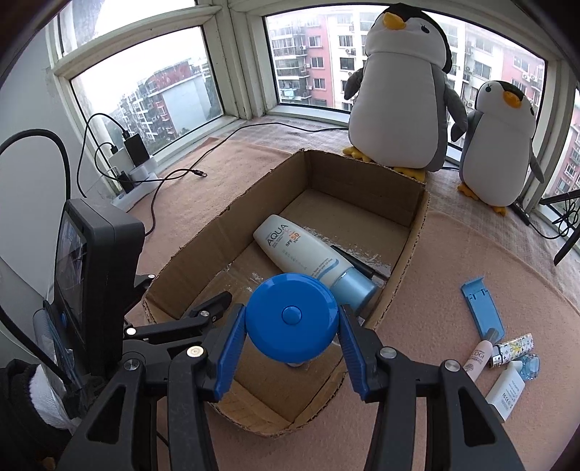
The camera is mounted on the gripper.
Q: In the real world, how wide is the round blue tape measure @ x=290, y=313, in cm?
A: 4.6
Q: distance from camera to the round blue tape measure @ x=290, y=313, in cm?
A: 10.5
